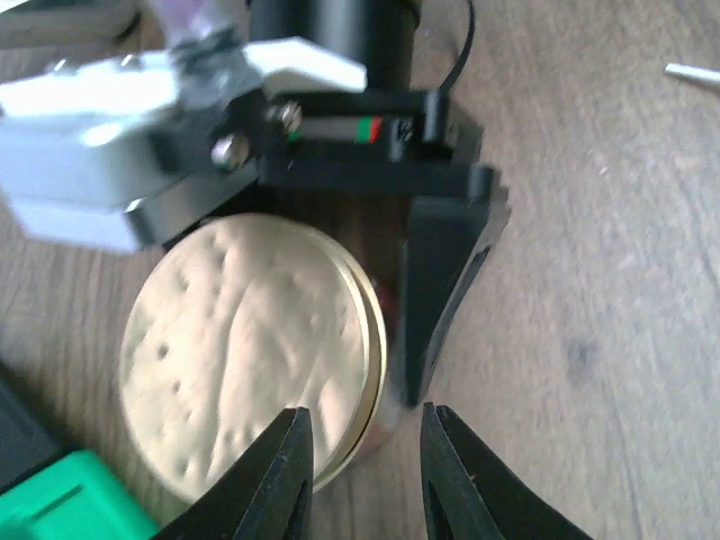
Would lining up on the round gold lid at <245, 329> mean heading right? Nope
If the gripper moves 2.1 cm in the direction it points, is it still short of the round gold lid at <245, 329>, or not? Yep
